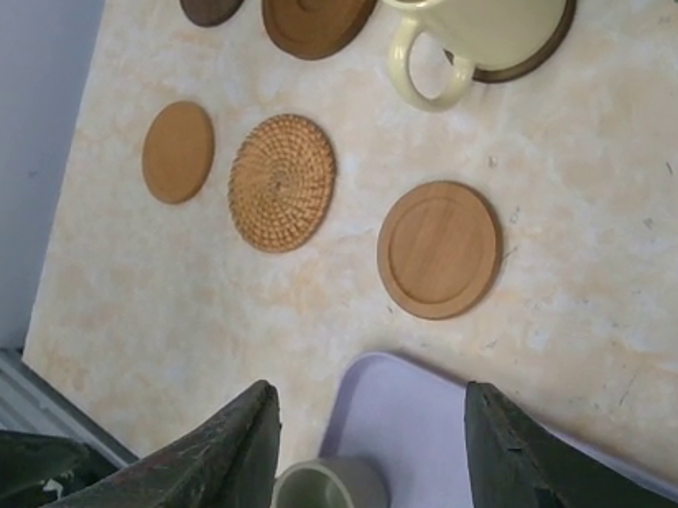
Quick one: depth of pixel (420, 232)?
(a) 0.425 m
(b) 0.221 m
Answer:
a
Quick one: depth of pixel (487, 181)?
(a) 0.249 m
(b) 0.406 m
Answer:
b
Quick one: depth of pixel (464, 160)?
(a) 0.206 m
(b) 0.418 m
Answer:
b
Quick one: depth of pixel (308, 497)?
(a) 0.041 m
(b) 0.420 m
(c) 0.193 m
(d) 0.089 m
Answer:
b
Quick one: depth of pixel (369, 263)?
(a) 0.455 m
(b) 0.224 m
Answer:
a
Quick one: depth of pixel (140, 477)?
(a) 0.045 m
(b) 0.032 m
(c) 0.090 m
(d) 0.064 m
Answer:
c
